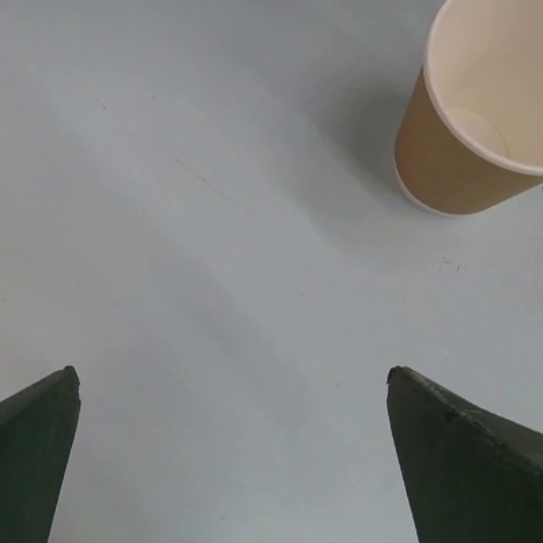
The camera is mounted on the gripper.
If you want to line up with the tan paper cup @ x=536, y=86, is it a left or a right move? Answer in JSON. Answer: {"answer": "right"}
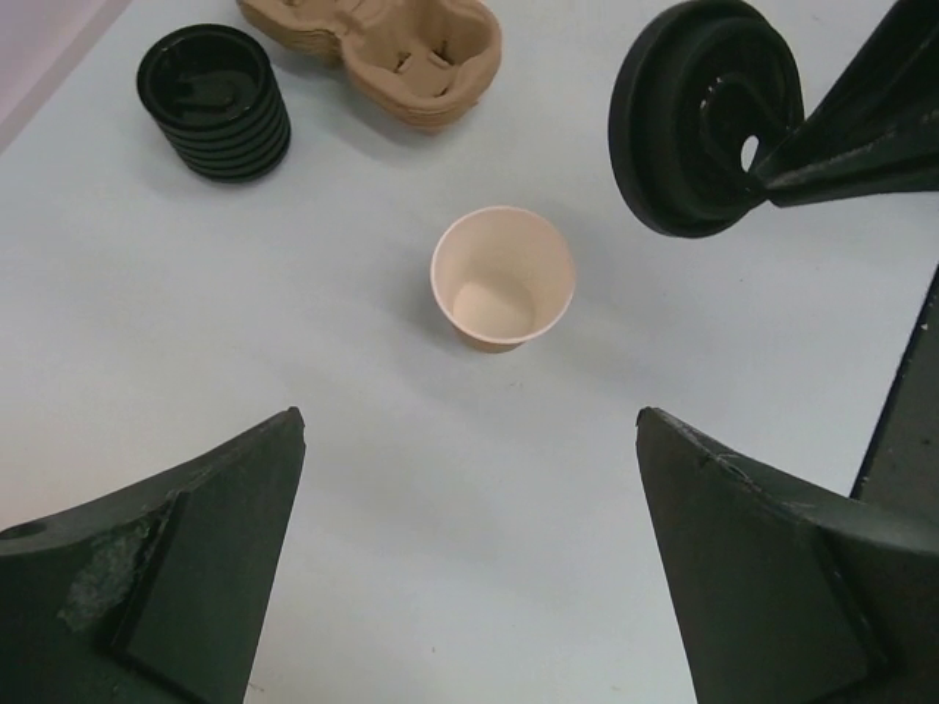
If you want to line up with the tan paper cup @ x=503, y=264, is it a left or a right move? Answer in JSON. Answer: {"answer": "right"}
